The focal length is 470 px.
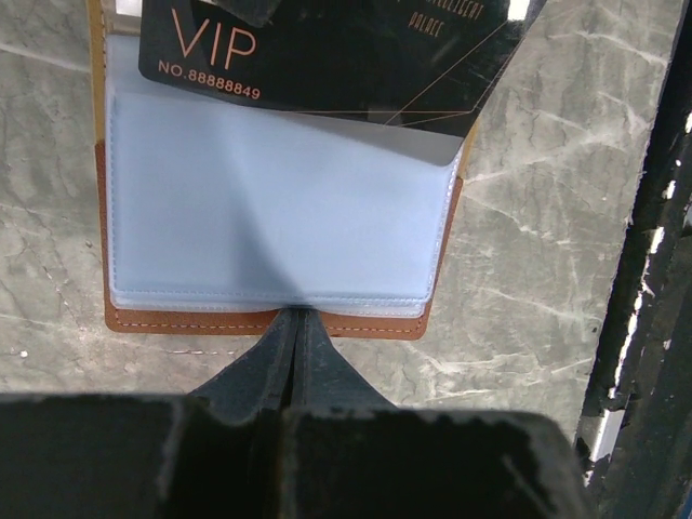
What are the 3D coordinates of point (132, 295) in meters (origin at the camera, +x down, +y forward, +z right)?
(0.010, 0.127, -0.060)

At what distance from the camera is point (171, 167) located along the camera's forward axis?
0.379 ft

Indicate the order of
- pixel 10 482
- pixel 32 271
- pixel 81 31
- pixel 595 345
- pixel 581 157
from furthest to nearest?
pixel 595 345 → pixel 581 157 → pixel 32 271 → pixel 81 31 → pixel 10 482

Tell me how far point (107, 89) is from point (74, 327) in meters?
0.075

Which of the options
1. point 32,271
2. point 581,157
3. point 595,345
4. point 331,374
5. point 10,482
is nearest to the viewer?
point 10,482

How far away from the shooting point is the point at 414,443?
0.105 feet

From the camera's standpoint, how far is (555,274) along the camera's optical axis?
0.170 meters

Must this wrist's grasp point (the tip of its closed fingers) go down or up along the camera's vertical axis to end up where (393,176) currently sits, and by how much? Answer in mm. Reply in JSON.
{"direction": "up", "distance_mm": 41}

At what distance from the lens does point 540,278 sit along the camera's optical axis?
0.169m

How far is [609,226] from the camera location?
0.166 meters

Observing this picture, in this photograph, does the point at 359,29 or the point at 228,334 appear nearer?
the point at 359,29

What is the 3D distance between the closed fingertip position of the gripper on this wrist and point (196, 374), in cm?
4.3

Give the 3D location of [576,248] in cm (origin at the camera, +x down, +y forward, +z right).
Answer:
(-0.4, 16.7, 8.0)

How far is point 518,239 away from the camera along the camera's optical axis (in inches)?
6.32

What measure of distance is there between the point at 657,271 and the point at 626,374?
0.047 meters

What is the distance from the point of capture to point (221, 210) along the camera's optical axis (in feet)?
0.402

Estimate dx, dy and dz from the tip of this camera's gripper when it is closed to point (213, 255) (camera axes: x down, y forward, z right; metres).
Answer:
(-0.019, -0.022, -0.022)

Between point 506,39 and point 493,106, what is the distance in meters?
0.032

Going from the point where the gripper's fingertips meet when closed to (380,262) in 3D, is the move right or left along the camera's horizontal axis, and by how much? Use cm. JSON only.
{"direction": "right", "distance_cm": 2.4}

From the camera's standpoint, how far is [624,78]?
0.474 feet

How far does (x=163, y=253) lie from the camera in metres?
0.123

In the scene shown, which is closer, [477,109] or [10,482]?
[10,482]

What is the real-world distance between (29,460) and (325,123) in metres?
0.103

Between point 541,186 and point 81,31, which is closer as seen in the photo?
point 81,31

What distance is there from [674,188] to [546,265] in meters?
0.049

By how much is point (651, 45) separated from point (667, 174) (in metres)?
0.044

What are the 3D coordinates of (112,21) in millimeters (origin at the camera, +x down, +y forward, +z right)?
(-55, 104, -53)
